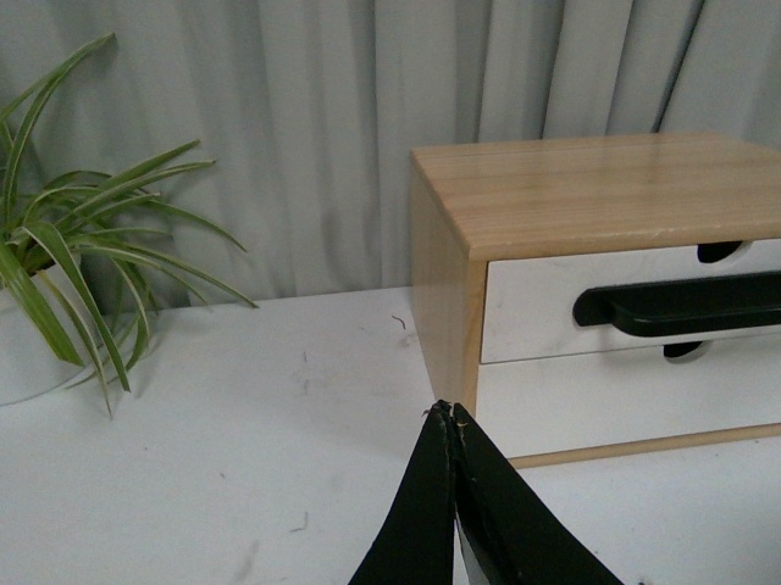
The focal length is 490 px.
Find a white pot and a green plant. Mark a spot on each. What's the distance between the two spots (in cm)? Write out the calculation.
White pot: pixel (31, 371), depth: about 47.3 cm
Green plant: pixel (86, 228), depth: about 51.0 cm
Offset in the image plane: about 14.9 cm
Depth offset = 51.0 - 47.3 = 3.7 cm
Distance = sqrt(offset in the image plane^2 + depth offset^2) = sqrt(14.9^2 + 3.7^2) = 15.4 cm
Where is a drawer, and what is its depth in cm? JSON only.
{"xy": [532, 293], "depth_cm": 30.8}
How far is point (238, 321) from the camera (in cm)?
60.4
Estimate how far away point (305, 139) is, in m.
0.539
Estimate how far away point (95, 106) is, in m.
0.493
